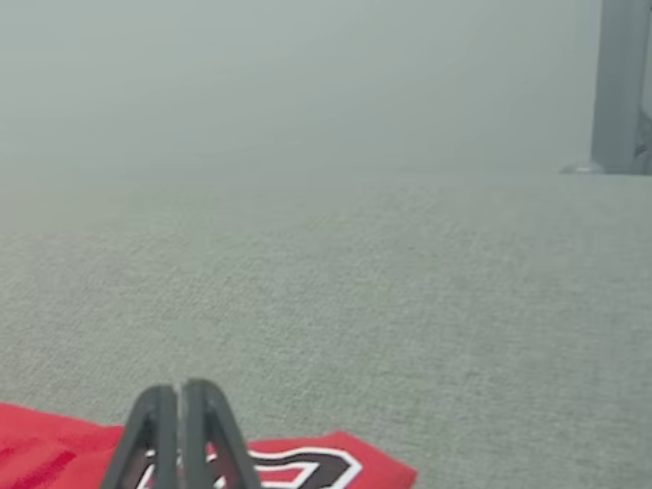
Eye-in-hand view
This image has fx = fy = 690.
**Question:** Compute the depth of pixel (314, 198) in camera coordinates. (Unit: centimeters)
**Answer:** Around 42.2 centimeters.

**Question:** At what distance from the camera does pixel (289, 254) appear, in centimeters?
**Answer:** 35.4 centimeters.

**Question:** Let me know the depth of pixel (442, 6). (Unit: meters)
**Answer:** It's about 0.671 meters away.

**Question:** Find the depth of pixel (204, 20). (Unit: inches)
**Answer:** It's about 29.1 inches away.

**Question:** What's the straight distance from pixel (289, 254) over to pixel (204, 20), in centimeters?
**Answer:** About 46.6 centimeters apart.

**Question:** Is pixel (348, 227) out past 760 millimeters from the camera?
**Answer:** No

